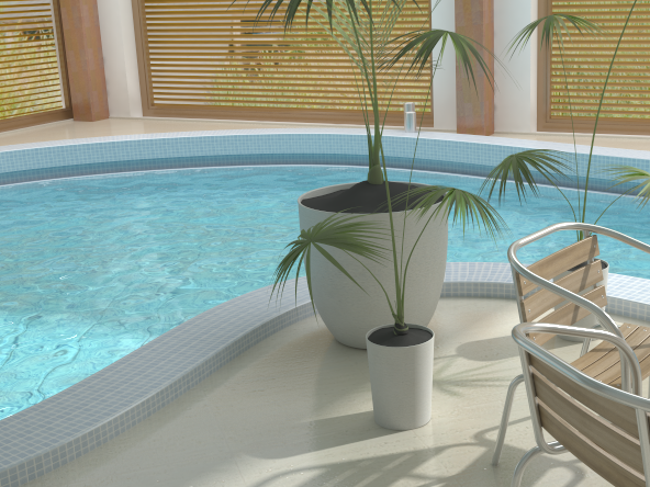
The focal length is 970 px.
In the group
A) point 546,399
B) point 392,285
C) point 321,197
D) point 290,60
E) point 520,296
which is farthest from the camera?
point 290,60

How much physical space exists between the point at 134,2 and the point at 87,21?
598mm

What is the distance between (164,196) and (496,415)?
5.76 m

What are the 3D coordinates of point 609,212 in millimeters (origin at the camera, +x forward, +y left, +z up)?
(7482, -2232, 246)

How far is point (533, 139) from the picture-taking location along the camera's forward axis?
9.38 meters

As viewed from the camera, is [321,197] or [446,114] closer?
[321,197]

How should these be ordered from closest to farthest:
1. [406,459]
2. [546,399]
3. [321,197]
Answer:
[546,399]
[406,459]
[321,197]

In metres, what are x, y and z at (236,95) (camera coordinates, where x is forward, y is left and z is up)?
(11.84, 1.05, 1.78)

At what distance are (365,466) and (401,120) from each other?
25.1 feet

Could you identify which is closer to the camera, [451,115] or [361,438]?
[361,438]

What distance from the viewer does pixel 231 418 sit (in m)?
3.67

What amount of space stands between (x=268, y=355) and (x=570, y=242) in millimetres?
3158

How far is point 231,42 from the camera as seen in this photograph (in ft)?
38.3

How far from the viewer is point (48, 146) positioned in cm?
974

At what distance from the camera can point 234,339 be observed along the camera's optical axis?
167 inches

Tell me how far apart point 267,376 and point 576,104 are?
677cm

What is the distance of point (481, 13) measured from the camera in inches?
366

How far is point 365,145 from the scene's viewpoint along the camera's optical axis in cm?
967

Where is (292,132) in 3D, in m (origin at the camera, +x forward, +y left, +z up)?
(9.98, 0.32, 1.14)

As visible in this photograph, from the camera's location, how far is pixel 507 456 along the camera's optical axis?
3236 mm

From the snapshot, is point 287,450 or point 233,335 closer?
point 287,450

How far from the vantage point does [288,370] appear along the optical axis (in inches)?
161

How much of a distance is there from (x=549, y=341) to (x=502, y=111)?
19.3 ft
